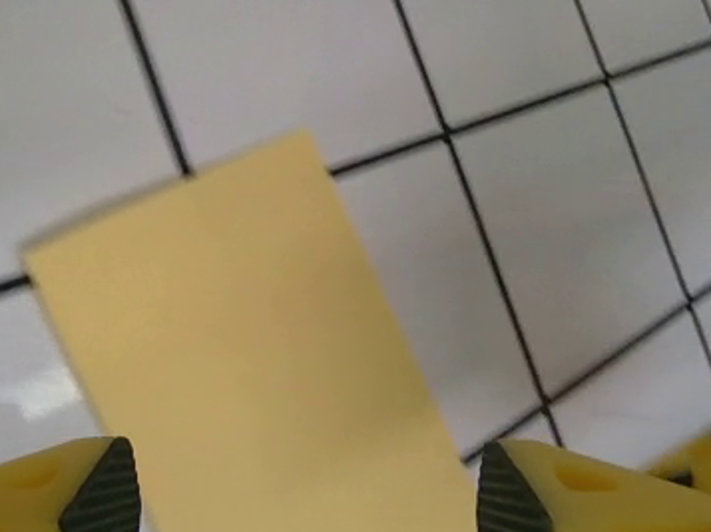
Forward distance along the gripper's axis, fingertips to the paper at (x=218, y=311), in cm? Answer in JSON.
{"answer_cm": 10.9}
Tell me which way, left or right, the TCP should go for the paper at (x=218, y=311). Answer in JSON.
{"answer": "left"}
